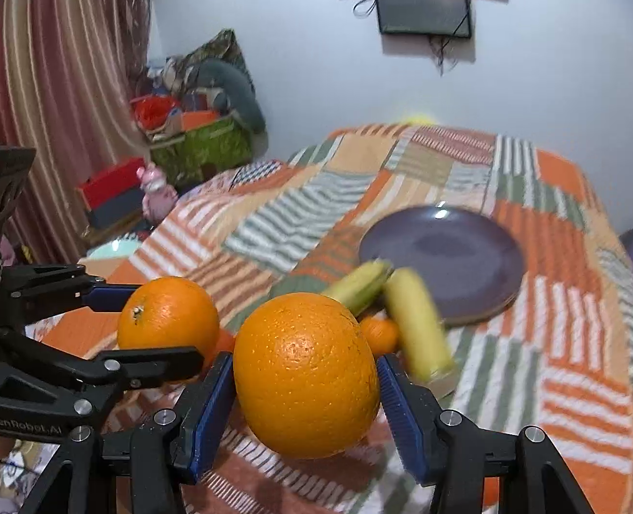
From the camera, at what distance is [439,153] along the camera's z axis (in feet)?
1.804

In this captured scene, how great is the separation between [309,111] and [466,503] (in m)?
1.650

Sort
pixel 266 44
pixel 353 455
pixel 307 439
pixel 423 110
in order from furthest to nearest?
pixel 266 44 > pixel 423 110 > pixel 353 455 > pixel 307 439

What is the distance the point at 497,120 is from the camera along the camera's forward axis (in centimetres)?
104.5

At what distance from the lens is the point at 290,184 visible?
1.788ft

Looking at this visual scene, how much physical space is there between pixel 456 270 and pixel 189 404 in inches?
11.67

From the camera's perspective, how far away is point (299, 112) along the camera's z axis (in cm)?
149.3

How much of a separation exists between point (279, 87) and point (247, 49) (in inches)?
12.31

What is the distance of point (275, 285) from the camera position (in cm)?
33.1

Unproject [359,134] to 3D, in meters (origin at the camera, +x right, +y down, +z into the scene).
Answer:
(0.095, -0.269, 0.616)

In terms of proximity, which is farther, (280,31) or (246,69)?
(246,69)

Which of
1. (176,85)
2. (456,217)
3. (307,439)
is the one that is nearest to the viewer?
(307,439)

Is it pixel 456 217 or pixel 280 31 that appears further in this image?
pixel 280 31

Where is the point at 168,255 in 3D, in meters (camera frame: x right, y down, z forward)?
(-0.209, -0.006, 0.391)

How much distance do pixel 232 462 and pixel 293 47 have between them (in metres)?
1.654

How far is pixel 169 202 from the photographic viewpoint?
3.171ft

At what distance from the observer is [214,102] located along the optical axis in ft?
4.651

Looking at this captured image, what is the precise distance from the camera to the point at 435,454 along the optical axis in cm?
6.1

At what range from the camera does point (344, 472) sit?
0.498 ft

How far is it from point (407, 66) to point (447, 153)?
86.4 centimetres

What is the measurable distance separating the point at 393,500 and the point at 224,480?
11.0 cm

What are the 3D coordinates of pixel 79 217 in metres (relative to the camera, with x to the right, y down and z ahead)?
(-1.272, -0.252, 1.251)

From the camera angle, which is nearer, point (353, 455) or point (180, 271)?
point (353, 455)
